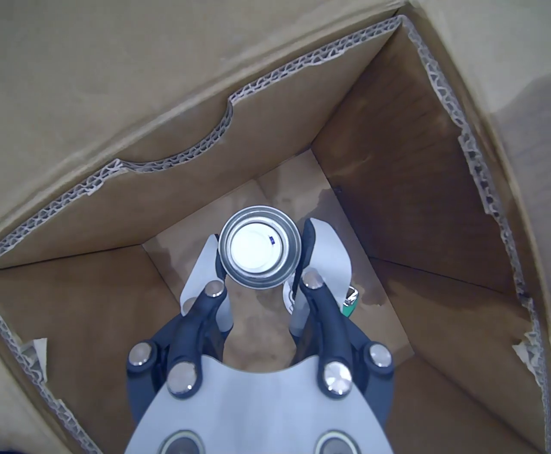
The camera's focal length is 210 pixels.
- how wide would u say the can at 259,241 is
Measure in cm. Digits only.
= 4.0
